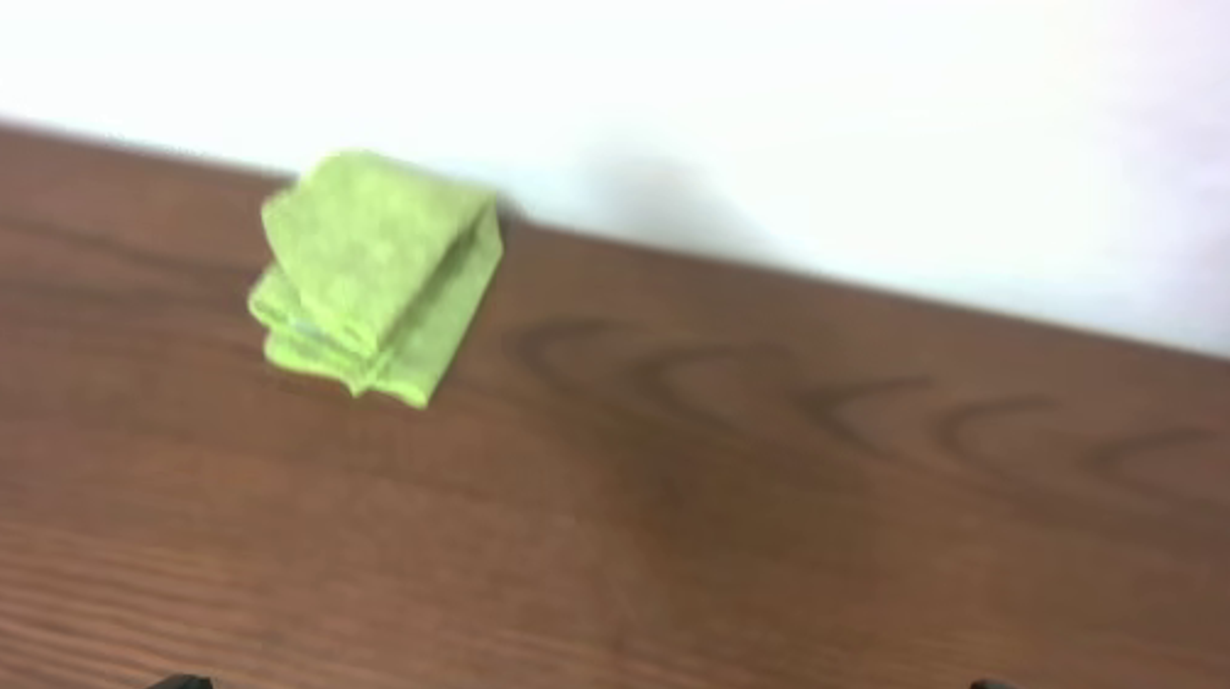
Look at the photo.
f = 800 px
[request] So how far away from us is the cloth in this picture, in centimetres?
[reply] 46.0 cm.
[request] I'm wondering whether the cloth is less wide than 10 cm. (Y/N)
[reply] N.
